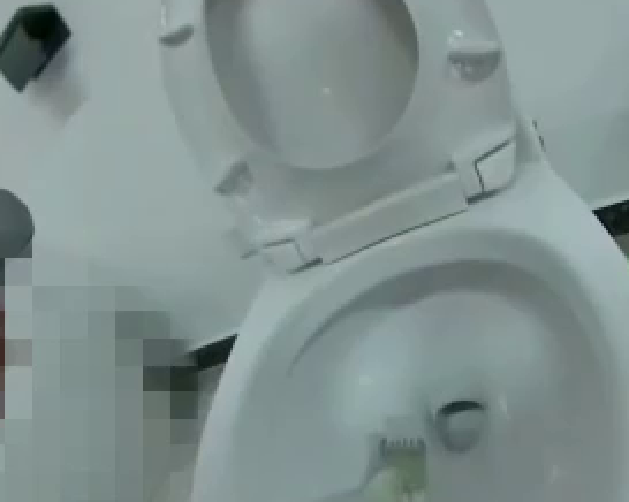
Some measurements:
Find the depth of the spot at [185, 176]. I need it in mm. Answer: It's roughly 861 mm from the lens.
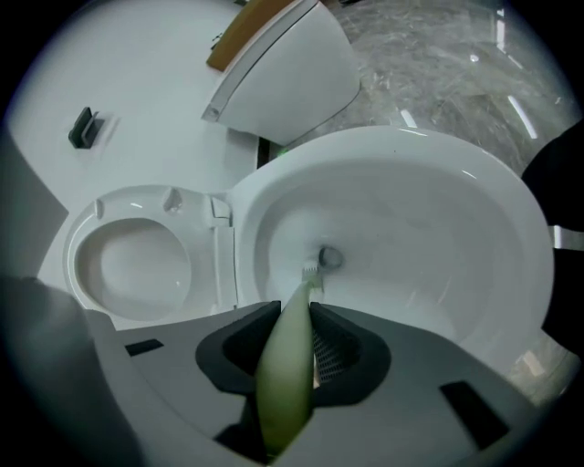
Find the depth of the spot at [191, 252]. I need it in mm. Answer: It's roughly 231 mm from the lens.
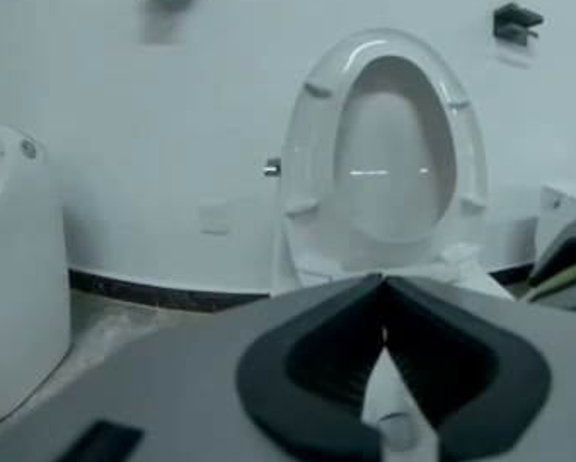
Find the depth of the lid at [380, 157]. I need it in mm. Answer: It's roughly 410 mm from the lens.
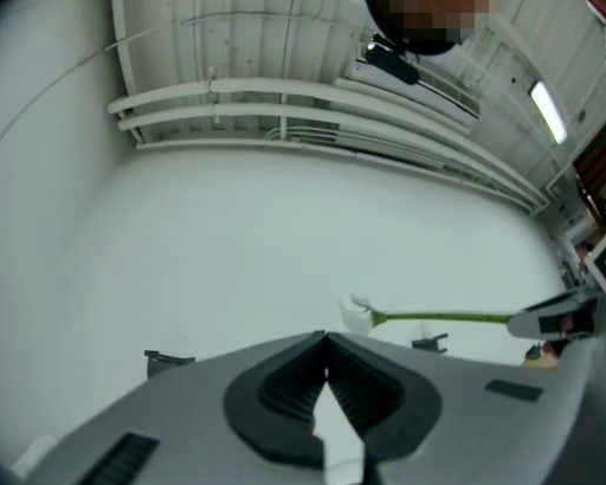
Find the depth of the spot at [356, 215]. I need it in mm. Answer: It's roughly 1049 mm from the lens.
